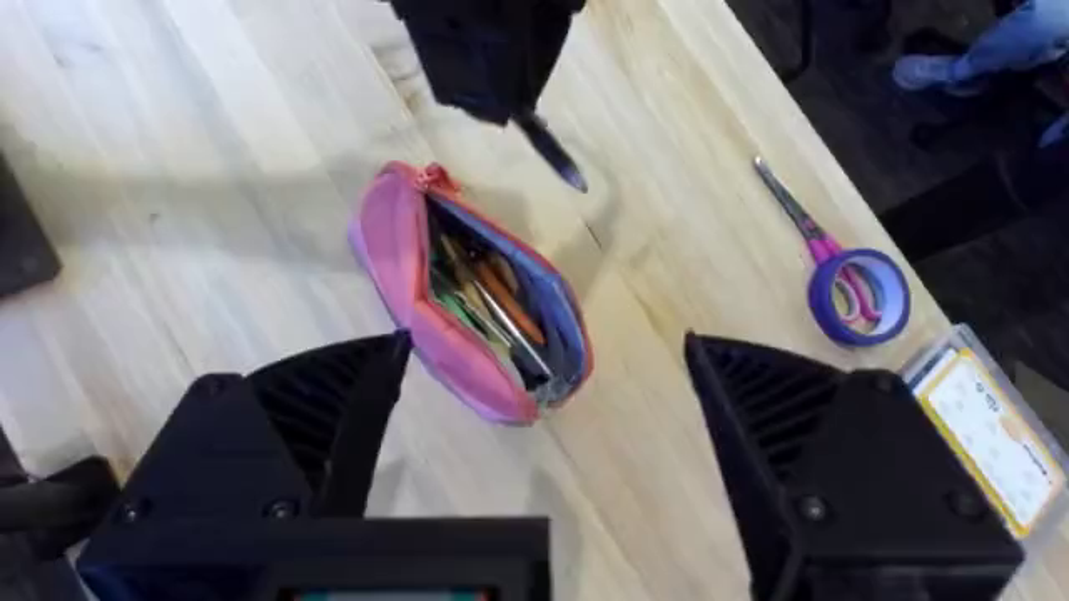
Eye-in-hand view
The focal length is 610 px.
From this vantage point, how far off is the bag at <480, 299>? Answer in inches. Around 19.0 in.
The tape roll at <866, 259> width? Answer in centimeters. Close to 10.1 cm.
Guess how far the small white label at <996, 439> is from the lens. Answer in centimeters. Approximately 58.6 cm.
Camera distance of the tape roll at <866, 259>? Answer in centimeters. 61.3 cm, roughly.
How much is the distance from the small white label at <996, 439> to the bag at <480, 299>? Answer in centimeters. Somewhere around 51.5 cm.
